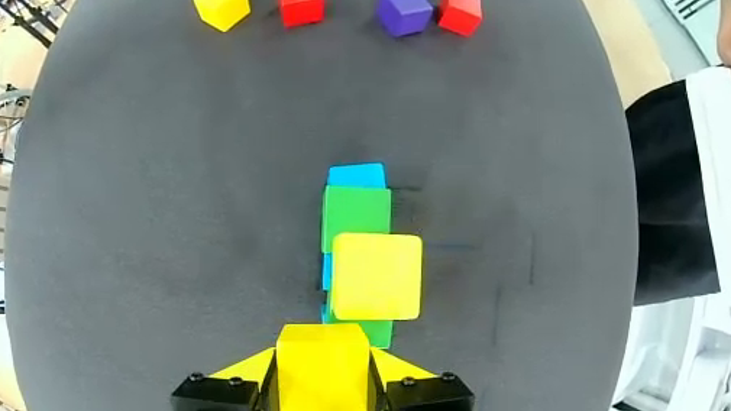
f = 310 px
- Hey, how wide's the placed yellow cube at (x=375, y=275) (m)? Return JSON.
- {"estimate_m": 0.031}
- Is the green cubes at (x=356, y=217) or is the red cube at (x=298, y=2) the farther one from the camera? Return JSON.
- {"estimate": "red cube"}
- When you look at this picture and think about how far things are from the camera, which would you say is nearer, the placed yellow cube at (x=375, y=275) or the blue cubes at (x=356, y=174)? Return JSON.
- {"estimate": "placed yellow cube"}
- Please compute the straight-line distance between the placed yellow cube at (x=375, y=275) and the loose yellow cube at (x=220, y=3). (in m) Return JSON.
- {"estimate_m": 0.218}
